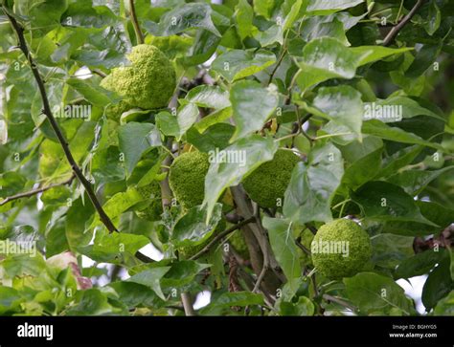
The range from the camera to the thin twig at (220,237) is 231.6 cm.
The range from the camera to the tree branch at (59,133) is 218.7 cm.
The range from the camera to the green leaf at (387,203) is 217.8 cm.
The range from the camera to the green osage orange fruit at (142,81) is 227.8 cm.
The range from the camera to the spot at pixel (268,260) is 236.0 cm.
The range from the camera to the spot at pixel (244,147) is 199.1 cm.
